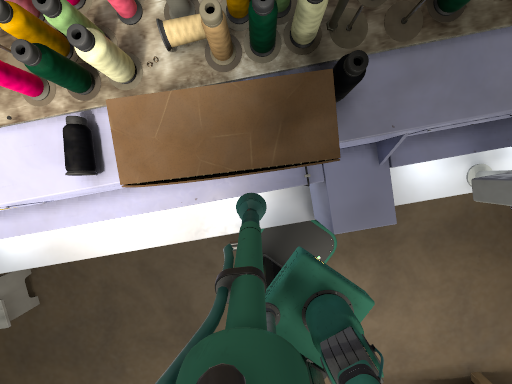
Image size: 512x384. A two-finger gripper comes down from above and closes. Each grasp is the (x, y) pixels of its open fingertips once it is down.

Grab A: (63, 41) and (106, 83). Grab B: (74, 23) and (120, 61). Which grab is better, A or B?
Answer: B

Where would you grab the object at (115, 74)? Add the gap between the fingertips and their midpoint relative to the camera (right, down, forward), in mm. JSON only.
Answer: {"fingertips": [[84, 69], [107, 28]], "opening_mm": 72, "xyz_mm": [-251, -224, 336]}

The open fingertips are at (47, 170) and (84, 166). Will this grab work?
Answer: No

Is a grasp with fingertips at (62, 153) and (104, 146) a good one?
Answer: Yes

